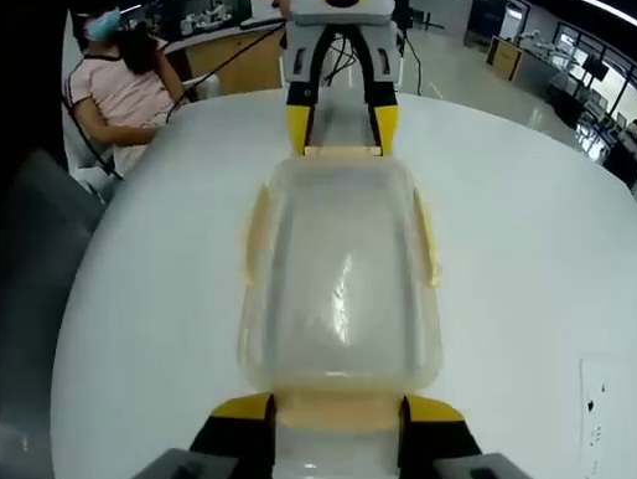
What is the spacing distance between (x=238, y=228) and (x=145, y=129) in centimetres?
71.0

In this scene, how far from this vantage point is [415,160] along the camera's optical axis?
0.28 m

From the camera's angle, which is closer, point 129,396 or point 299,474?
point 299,474

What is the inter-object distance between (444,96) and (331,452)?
290.7 cm

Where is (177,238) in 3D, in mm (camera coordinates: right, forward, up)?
(-138, 230, 4)

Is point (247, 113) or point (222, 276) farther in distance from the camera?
point (247, 113)

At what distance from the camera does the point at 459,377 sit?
0.494 feet

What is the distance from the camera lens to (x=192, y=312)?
7.41 inches

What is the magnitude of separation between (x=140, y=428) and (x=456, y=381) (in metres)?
0.25

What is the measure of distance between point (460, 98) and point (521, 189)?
2699 millimetres

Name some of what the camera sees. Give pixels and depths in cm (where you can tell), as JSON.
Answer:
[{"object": "end latch", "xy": [335, 413], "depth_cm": 10.2}, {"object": "container", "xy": [340, 286]}]

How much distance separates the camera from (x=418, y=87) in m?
2.23

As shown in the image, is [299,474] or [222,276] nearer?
[299,474]

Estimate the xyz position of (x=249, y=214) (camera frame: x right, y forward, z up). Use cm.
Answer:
(-6.5, 24.2, 2.5)

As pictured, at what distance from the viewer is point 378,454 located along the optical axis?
4.93 inches

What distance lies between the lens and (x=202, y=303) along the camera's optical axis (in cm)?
19.3

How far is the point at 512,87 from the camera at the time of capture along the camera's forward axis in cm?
280.2

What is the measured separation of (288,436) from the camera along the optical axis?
136 mm
